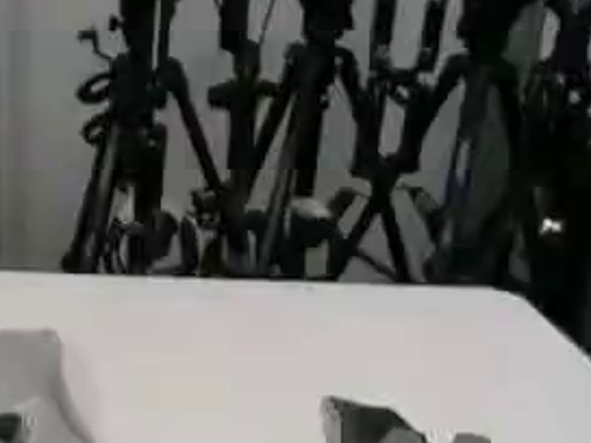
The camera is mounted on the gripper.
Subtracting the depth of point (566, 64) from that of point (5, 239) gives 23.5 cm.
From where the picture was taken, point (300, 216) is about 116.0 cm away.
From the camera's viewpoint, the farther of point (272, 246) and point (33, 285) is point (272, 246).
The range from the camera to point (318, 285) is 55.1 cm.
